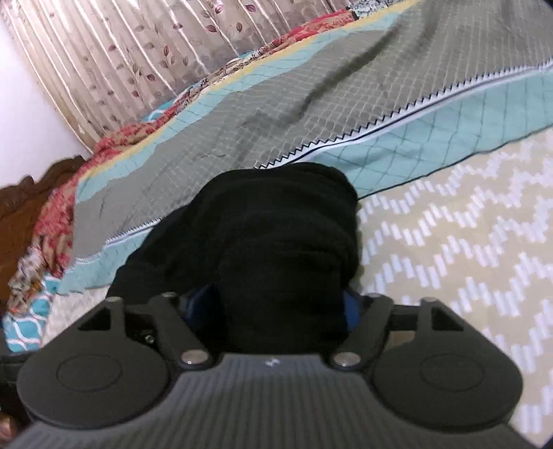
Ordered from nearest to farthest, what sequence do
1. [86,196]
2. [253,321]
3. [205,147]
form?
[253,321]
[205,147]
[86,196]

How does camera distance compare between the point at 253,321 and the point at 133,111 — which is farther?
the point at 133,111

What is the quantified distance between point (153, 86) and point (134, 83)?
113 mm

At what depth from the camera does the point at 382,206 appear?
21.9 cm

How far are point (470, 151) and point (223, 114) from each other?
431mm

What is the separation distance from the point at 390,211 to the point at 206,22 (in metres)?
1.09

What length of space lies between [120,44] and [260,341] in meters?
1.35

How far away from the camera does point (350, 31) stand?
0.41m

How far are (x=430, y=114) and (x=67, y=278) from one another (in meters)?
0.95

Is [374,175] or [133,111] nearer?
[374,175]

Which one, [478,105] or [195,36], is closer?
[478,105]

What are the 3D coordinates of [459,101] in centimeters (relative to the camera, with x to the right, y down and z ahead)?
(22.2, -14.4, 21.9)

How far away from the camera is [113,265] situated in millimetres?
475

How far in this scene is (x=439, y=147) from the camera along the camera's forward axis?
0.22m

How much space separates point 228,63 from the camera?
93.3cm

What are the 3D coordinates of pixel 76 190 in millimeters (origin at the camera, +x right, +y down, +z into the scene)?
(-751, -123, 774)

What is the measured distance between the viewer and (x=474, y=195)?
0.16 meters

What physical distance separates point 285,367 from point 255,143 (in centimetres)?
36.3

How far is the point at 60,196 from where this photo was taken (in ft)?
2.78

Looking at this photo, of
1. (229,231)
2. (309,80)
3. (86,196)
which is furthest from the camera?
(86,196)

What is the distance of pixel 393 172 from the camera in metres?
0.24

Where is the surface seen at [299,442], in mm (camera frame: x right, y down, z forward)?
(5, 38, 32)

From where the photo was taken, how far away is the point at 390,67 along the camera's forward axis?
0.930 ft
